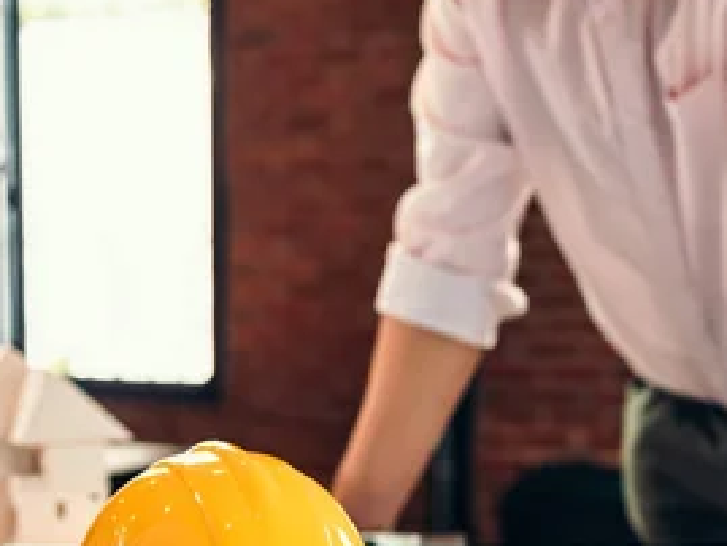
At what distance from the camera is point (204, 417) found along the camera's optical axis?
5656 millimetres

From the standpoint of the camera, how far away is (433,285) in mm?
1889

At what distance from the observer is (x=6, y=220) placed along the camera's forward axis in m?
6.16

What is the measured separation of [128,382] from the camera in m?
5.84

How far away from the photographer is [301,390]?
17.7ft

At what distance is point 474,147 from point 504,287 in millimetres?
154

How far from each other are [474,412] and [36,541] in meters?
3.18

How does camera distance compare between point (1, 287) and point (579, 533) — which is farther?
point (1, 287)

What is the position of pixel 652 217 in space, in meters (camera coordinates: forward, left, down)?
(1.88, -0.31, -0.06)

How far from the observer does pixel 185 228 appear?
576 centimetres

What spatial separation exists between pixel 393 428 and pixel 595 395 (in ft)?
9.62

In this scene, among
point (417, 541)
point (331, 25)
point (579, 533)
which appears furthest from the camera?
point (331, 25)

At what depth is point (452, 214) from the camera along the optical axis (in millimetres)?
1899

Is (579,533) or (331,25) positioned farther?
(331,25)

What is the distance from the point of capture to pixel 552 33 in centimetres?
182

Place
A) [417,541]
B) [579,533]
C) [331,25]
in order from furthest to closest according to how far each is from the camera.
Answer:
[331,25] → [579,533] → [417,541]

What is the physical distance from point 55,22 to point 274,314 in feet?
4.46

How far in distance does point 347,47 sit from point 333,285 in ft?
2.33

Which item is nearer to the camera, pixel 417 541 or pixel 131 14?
pixel 417 541

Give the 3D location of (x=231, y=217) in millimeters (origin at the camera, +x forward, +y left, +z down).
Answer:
(5624, 413, -172)

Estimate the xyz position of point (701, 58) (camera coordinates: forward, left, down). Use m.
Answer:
(1.73, -0.33, -0.21)

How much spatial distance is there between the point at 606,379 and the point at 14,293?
2306mm

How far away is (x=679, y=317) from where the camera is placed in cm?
194
